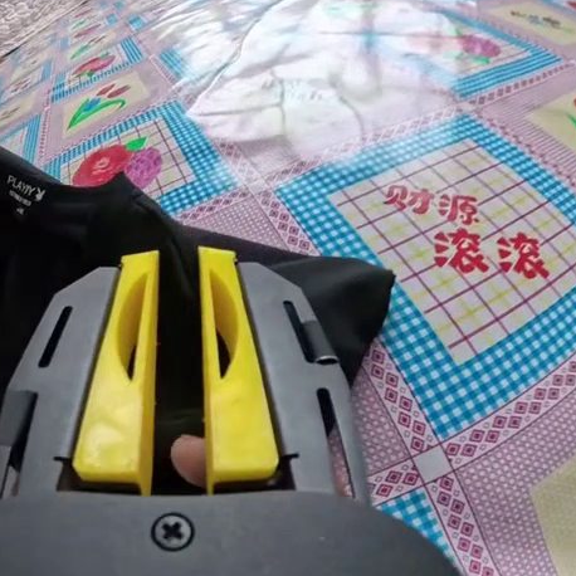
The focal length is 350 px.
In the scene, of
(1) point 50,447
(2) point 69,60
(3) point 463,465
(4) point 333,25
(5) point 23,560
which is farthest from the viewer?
(2) point 69,60

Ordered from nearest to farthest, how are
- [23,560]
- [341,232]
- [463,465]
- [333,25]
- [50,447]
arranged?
[23,560] < [50,447] < [463,465] < [341,232] < [333,25]

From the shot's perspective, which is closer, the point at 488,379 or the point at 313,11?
the point at 488,379

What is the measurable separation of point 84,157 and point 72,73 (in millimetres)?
523

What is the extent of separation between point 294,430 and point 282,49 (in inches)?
24.53

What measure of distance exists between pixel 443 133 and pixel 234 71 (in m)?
0.346

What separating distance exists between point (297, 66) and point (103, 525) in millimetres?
579

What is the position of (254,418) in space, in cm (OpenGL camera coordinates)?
(-0.6, -2.7, -7.2)

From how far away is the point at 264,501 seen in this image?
0.053m

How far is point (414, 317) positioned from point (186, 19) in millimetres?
915

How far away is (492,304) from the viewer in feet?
0.839

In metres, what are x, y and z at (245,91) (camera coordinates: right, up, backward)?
(-0.048, 0.284, -0.466)

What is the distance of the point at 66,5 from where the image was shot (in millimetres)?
1411

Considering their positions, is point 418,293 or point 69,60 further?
point 69,60

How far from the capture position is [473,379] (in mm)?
233

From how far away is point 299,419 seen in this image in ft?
0.238

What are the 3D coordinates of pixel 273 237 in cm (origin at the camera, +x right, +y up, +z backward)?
(-1.2, 4.5, -31.7)

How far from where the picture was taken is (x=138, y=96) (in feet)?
1.735

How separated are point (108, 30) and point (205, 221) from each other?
1.073 meters

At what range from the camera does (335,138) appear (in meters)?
0.377

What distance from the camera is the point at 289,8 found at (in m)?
0.642

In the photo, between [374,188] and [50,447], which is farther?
[374,188]

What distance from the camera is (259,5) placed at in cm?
68.6
